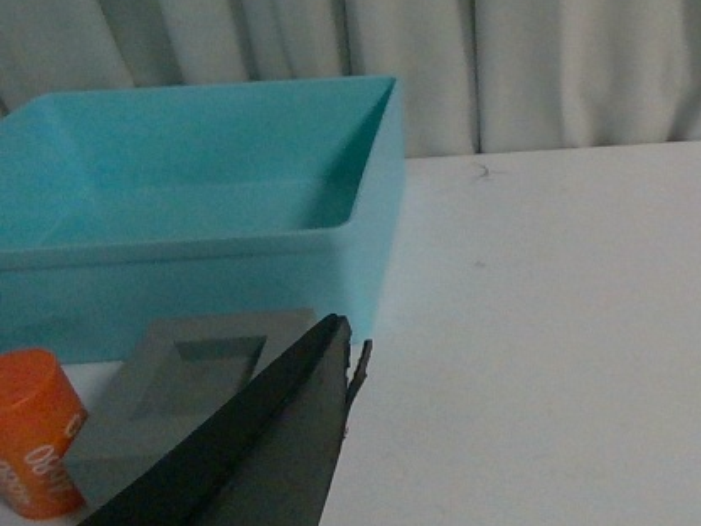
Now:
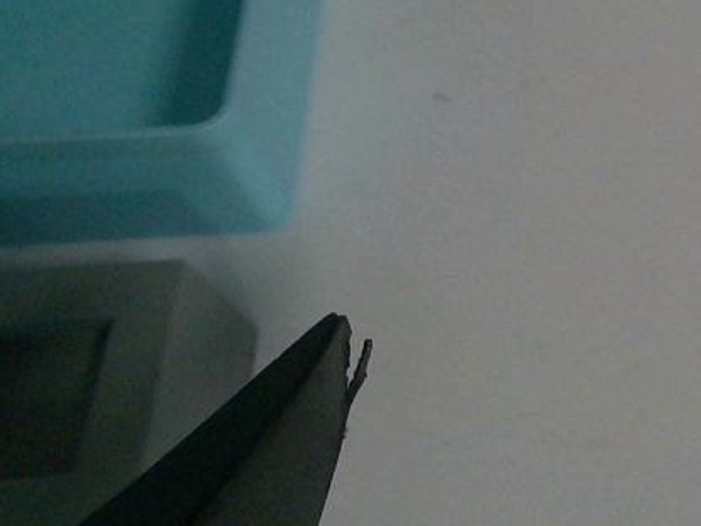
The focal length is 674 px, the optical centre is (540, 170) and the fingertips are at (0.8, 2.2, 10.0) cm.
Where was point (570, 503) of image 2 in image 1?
[575, 515]
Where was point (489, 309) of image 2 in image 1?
[512, 389]
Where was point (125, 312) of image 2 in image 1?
[274, 333]
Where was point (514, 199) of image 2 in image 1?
[532, 322]
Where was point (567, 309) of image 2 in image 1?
[572, 387]
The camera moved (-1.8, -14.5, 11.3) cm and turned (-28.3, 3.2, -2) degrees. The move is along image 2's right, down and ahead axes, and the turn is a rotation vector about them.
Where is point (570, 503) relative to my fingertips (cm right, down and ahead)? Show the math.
Match in image 1: (575, 515)
Lens distortion: small
With the camera's turn undone = (575, 515) rotated by (28.3, -3.2, 2) degrees = (530, 156)
Disparity in y = 156 − 503 = -347 px
Pixels from centre = 156 − 170 = -14 px
Depth = (focal length × move down − pixels from centre × move ahead) / disparity = (674 × (-14.5) − (-14) × 11.3) / (-347) = (-9773 − (-158.2)) / (-347) = -9614.8 / (-347) = 27.7 cm
Right of the camera = (x − centre x) × depth / focal length = (570 − 540) × 27.7 / 674 = 1.2 cm
Down from the camera = (y − centre y) × depth / focal length = (503 − 170) × 27.7 / 674 = 13.7 cm
Offset = (right, down, depth) − fingertips = (1.2, 13.7, 27.7) − (0.8, 2.2, 10.0) = (0.4, 11.5, 17.7) cm
Would closing now pinch that exact spot? no
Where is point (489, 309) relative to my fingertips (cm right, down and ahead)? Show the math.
Match in image 1: (512, 389)
Lens distortion: small
With the camera's turn undone = (512, 389) rotated by (28.3, -3.2, 2) degrees = (473, 46)
Disparity in y = 46 − 309 = -263 px
Pixels from centre = 46 − 170 = -124 px
Depth = (focal length × move down − pixels from centre × move ahead) / disparity = (674 × (-14.5) − (-124) × 11.3) / (-263) = (-9773 − (-1401.2)) / (-263) = -8371.8 / (-263) = 31.8 cm
Right of the camera = (x − centre x) × depth / focal length = (489 − 540) × 31.8 / 674 = -2.4 cm
Down from the camera = (y − centre y) × depth / focal length = (309 − 170) × 31.8 / 674 = 6.6 cm
Offset = (right, down, depth) − fingertips = (-2.4, 6.6, 31.8) − (0.8, 2.2, 10.0) = (-3.2, 4.4, 21.8) cm
Would closing now pinch that exact spot? no
